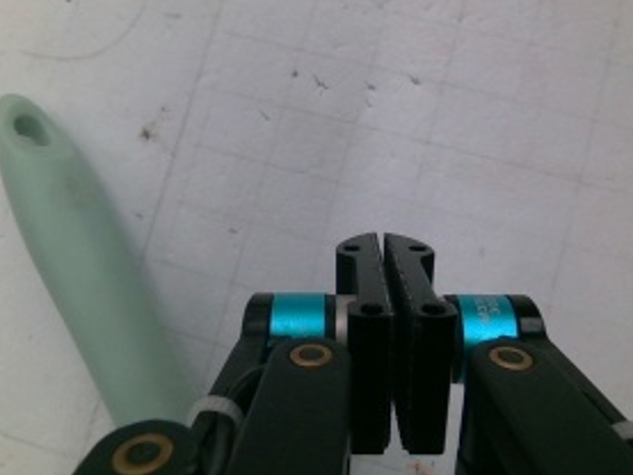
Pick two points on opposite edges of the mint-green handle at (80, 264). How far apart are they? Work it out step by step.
Real size: about 2.5 cm
Edges: (44, 282), (126, 243)
Apparent size = sqrt((126 - 44)^2 + (282 - 243)^2) = 91 px
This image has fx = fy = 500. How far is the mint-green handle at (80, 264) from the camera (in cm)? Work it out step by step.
Distance from the camera = focal length * real size / apparent size = 500 * 2.5 / 91 = 13.7 cm
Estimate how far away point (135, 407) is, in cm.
13.8
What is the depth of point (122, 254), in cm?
14.8
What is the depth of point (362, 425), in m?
0.075
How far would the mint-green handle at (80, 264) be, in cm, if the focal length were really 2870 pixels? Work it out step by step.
Distance from the camera = focal length * real size / apparent size = 2870 * 2.5 / 91 = 78.8 cm
